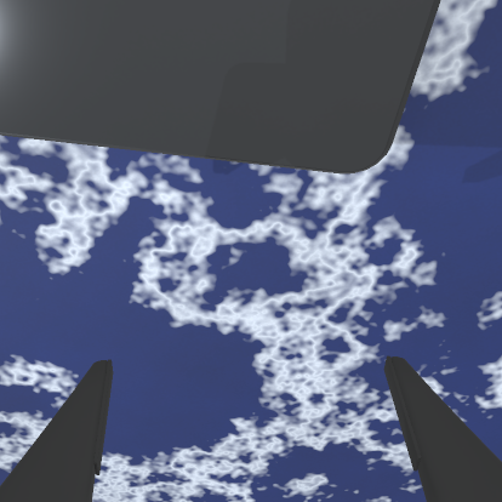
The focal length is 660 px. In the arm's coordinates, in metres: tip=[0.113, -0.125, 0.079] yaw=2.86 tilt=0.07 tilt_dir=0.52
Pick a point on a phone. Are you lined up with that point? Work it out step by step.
Phone: pixel (137, 30)
Going straight down, the gripper lands at: (247, 227)
Gap right in the image ~ -0.025 m
Gap up in the image ~ 0.061 m
Image right, in the arm's axes = (cos(yaw), sin(yaw)) = (cos(2.86), sin(2.86)) = (-0.961, 0.278)
Image up, in the arm's axes = (-sin(yaw), cos(yaw)) = (-0.278, -0.961)
Move = gap right * image right + gap up * image up = -0.025 * (-0.961, 0.278) + 0.061 * (-0.278, -0.961) = (0.007, -0.066) m
Goal = tip + move = (0.113, -0.125) + (0.007, -0.066) = (0.120, -0.191) m
Distance to move = sqrt(0.007**2 + (-0.066)**2) = 0.066 m
Lined up (within 0.02 m)? 0.066 >= 0.02, so no
